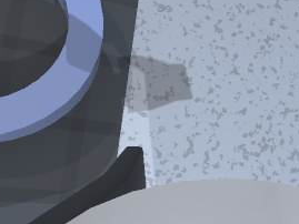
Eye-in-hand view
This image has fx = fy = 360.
What depth would a depth sensor at the camera report for the point at [6, 135] (mm)? Answer in a sentence.
By my estimate, the point at [6, 135] is 172 mm from the camera.
How much distance separates the camera from the point at [87, 43] (mm)? Answer in a sentence.
The point at [87, 43] has a depth from the camera of 176 mm.
Quick check: how far is the point at [16, 209] from the point at [266, 78] (mm)? Answer in a sentence.
Between the point at [16, 209] and the point at [266, 78], the distance is 151 mm.
How far away from the viewer does the point at [211, 103] sit (mm)? Answer in a sentence.
The point at [211, 103] is at a depth of 206 mm.
What's the z-distance of the point at [266, 78] from the camera (mm)? Answer in a sentence.
The depth at the point at [266, 78] is 214 mm.
More than 400 mm between the camera and the point at [16, 209]? Return a boolean.
False
Would you say the point at [276, 116] sits under 100 mm away from the camera? Return a boolean.
False
